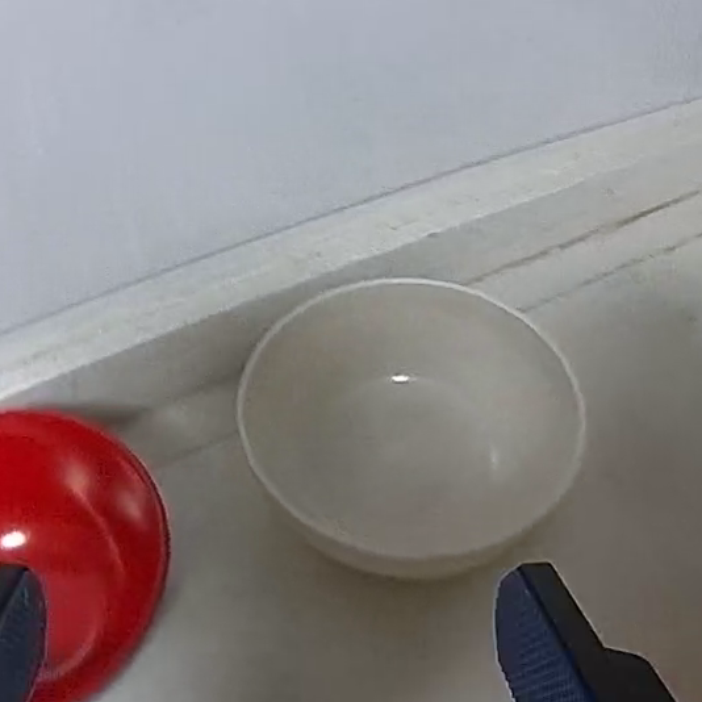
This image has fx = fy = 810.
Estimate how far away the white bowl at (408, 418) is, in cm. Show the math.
Physical span ~ 12.5 cm
Edges: (289, 519), (530, 322)
Span in the image = sqrt((530 - 289)**2 + (519 - 322)**2) = 311 px
Distance = focal length * physical span / span in the image = 810 * 12.5 / 311 = 32.6 cm
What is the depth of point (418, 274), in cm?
37.8
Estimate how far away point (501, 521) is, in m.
0.302
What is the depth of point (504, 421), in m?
0.328
